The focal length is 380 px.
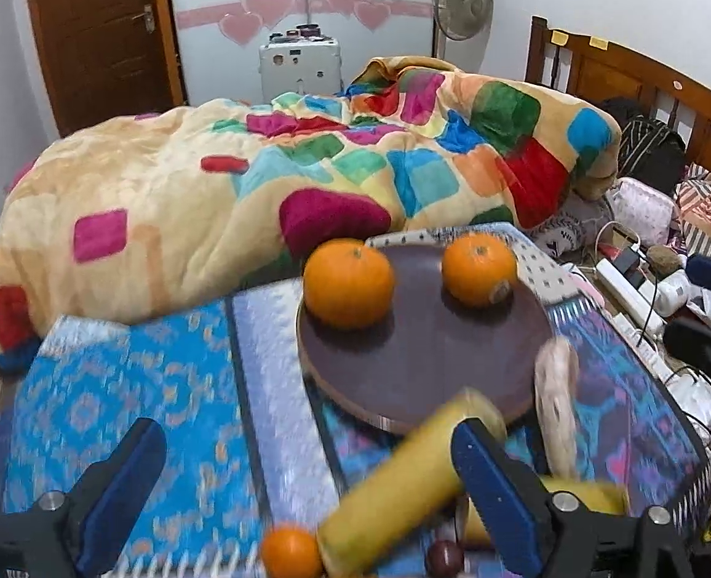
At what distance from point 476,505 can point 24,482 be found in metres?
0.29

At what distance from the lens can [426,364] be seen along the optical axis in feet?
0.86

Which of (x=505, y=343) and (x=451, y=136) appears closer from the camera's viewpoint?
(x=505, y=343)

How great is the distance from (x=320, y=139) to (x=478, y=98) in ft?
1.15

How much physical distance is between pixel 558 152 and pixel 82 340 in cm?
76.7

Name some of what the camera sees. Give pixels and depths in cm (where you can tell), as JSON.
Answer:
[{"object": "colourful blanket", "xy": [247, 192], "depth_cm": 48.2}, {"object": "wooden headboard", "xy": [678, 100]}, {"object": "dark plum", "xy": [444, 557], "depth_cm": 15.0}, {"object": "dark round plate", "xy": [422, 362], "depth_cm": 26.4}]

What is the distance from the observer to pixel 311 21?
1631 millimetres

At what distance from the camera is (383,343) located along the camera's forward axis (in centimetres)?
27.5

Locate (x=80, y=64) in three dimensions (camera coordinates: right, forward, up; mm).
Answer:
(-1707, 1648, 1531)

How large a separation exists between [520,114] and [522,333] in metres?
0.55

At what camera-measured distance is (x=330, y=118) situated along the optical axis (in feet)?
3.05

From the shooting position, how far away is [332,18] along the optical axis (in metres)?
1.65

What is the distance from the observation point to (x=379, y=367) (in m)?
0.26

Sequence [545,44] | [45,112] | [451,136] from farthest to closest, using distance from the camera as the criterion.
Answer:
[45,112], [545,44], [451,136]

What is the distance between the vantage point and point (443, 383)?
24.9cm

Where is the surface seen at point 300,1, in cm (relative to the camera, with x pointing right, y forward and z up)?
(-22.8, 154.0, 151.1)

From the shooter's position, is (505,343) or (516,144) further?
(516,144)

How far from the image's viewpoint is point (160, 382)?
0.25m
